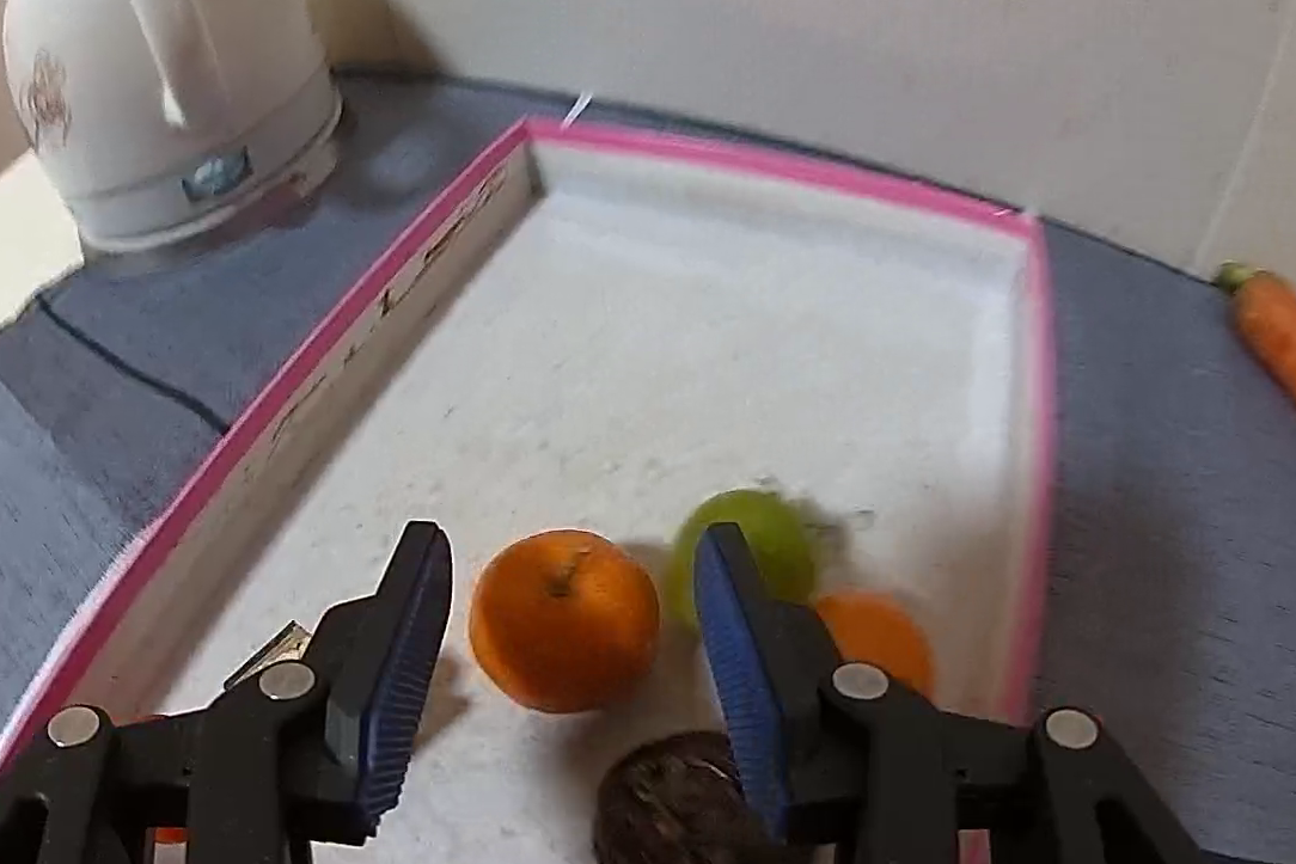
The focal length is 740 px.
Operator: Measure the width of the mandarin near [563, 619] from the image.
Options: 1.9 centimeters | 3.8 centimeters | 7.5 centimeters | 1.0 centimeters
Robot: 3.8 centimeters
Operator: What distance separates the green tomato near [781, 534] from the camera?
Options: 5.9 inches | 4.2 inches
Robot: 5.9 inches
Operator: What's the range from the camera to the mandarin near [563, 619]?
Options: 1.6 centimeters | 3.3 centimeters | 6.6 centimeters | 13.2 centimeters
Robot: 13.2 centimeters
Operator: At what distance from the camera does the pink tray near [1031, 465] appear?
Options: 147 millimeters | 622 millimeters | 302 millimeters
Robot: 147 millimeters
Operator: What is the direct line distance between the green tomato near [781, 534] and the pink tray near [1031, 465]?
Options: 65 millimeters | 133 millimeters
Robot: 65 millimeters
